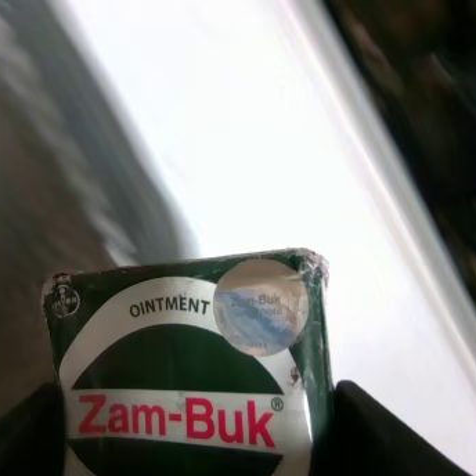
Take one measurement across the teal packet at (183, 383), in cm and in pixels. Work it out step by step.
Real size ~ 5.1 cm
Opposite edges: (64, 395), (330, 369)
Size in pixels = sqrt((330 - 64)**2 + (395 - 369)**2) = 267 px
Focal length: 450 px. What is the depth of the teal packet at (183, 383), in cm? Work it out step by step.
Depth = focal length * real size / size in pixels = 450 * 5.1 / 267 = 8.6 cm
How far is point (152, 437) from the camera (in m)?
0.082
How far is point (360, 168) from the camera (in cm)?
42.7
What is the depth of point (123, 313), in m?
0.088
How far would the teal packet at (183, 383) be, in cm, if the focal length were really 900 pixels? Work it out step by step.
Depth = focal length * real size / size in pixels = 900 * 5.1 / 267 = 17.2 cm
